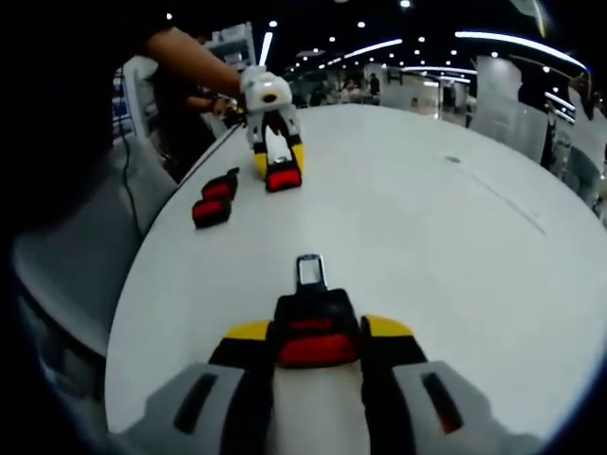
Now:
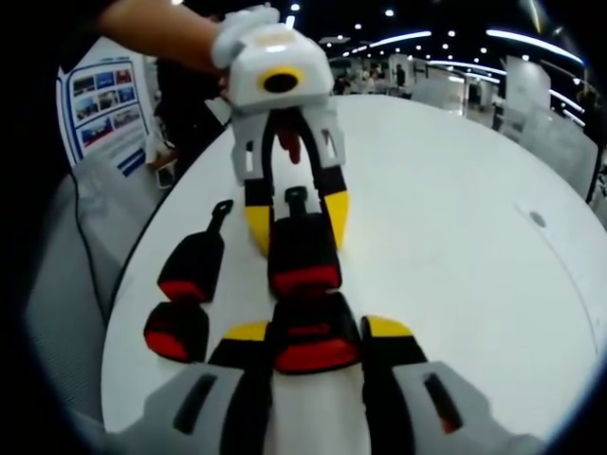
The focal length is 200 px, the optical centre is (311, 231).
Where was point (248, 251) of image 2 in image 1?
[252, 183]
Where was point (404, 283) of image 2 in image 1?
[337, 182]
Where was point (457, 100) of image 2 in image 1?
[432, 104]
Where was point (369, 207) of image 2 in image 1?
[322, 161]
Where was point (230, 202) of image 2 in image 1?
[238, 168]
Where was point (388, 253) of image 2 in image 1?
[330, 174]
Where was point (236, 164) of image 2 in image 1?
[249, 135]
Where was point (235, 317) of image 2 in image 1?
[247, 204]
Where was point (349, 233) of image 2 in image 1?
[309, 170]
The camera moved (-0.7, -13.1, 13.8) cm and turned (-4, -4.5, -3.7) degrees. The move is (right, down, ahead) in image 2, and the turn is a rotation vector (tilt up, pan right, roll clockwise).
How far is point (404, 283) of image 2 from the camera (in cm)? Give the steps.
Match in image 1: (337, 182)
Lens distortion: too large to triangulate
Depth by eye ≈ 14.3 cm
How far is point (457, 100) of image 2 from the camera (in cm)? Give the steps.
Match in image 1: (432, 104)
Lens distortion: too large to triangulate
Depth by eye ≈ 303.2 cm
